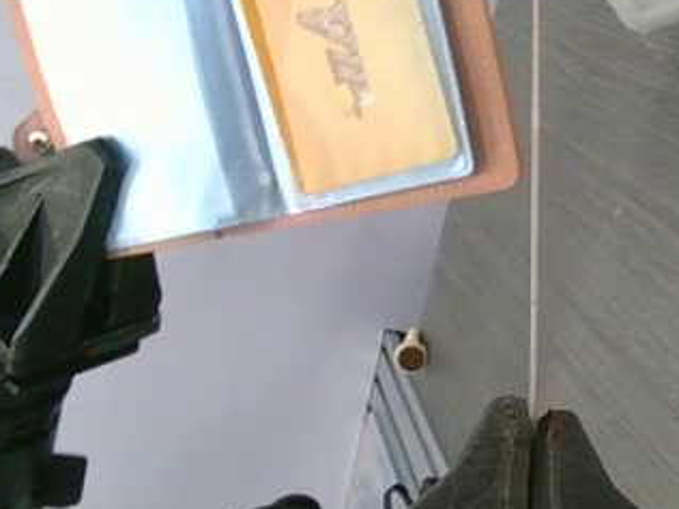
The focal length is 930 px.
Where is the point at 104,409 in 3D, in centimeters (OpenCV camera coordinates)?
(-18.4, 12.7, 80.6)

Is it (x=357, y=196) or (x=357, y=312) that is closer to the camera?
(x=357, y=196)

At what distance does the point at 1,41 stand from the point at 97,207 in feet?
1.409

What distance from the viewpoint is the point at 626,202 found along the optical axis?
0.416 m

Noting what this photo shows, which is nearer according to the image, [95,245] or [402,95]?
[402,95]

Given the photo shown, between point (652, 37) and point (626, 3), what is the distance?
0.066 meters

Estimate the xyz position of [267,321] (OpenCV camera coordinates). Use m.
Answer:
(-0.055, 0.056, 0.798)

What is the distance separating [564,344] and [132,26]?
0.261 meters

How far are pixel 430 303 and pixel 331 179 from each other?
43.8 cm

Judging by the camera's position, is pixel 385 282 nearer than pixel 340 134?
No

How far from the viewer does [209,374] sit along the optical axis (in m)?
0.807

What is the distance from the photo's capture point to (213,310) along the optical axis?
788 millimetres

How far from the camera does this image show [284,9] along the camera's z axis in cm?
27.4

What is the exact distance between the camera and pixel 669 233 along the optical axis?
373 mm

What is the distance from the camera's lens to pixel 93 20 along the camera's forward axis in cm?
30.7

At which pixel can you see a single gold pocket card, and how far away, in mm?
(338, 22), 266 mm

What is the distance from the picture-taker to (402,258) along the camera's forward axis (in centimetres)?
79.2

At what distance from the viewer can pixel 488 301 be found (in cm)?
58.0
